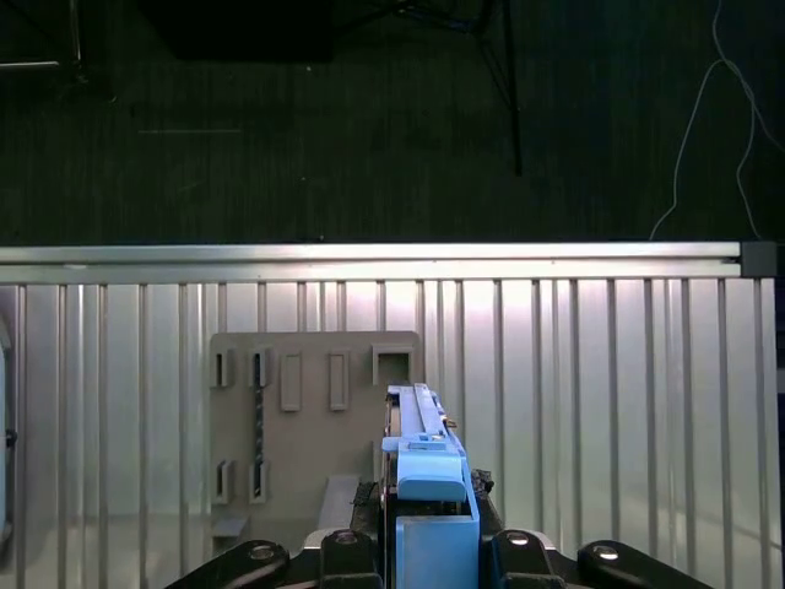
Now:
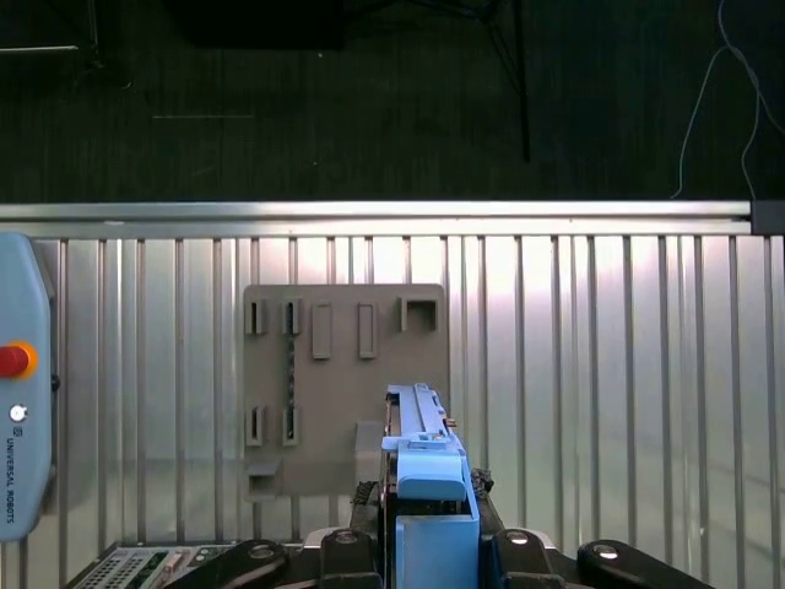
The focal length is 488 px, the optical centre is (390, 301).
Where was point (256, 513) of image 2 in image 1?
hidden
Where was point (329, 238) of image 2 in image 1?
[299, 283]
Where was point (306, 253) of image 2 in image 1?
[275, 299]
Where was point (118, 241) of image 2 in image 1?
[79, 286]
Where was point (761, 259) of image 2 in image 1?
[750, 302]
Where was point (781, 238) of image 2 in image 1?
[772, 281]
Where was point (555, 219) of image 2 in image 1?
[536, 261]
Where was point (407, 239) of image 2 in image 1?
[382, 284]
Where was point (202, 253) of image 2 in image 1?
[168, 299]
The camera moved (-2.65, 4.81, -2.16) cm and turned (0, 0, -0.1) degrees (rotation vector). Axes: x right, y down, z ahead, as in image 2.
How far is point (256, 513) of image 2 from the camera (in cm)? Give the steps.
Match in image 1: hidden, so can't triangulate
Estimated depth ≈ 49.9 cm
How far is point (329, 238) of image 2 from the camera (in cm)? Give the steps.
Match in image 1: (299, 283)
Lens distortion: small
Corrected for the turn = (299, 283) rotated by (0, 0, 0.1) degrees = (299, 283)
Parallax in y = 283 − 238 = 45 px
Pixels from centre = 283 − 301 = -18 px
Depth = (focal length × move down − pixels from centre × move ahead) ÷ parallax = (488 × 4.81 − (-18) × (-2.16)) ÷ 45 = (2347.28 − 38.88) ÷ 45 = 2308.4 ÷ 45 = 51.3 cm
